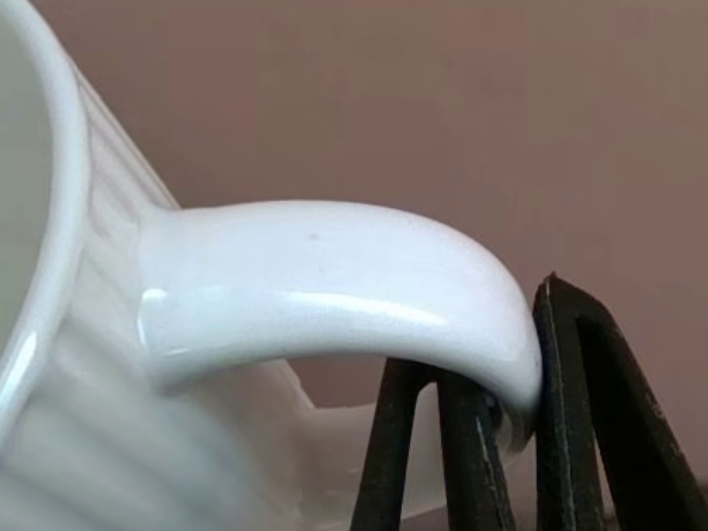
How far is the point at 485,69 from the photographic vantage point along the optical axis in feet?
0.92

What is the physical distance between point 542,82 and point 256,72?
9.3 cm

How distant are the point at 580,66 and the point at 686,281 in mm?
112

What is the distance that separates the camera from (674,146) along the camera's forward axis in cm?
28.8

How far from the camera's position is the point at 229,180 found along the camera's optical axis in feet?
1.15

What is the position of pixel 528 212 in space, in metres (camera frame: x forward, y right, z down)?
(0.329, 0.064, -0.019)

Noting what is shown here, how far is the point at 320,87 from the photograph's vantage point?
0.30 meters

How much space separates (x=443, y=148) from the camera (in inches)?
12.34

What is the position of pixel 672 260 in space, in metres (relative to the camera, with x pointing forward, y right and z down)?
(0.333, 0.120, -0.002)

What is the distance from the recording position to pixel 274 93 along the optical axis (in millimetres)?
310

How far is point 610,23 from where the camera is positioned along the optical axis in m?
0.26

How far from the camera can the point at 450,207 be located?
33.7 centimetres

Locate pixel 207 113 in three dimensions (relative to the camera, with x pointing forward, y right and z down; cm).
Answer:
(32.4, -5.0, -5.2)

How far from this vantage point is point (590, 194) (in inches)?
12.39
